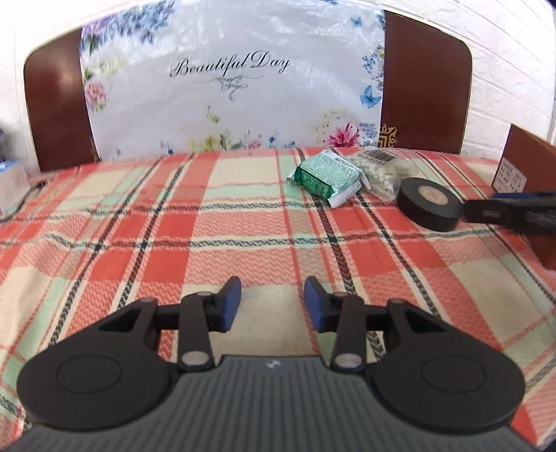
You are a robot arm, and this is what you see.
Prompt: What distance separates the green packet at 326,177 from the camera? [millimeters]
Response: 234

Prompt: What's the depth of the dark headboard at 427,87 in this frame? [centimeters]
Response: 33.9

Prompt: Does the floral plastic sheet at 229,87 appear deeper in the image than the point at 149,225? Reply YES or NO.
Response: YES

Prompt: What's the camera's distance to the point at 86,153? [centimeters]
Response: 35.5

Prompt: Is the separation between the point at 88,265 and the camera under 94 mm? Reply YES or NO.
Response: NO

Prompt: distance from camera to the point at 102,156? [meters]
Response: 0.364

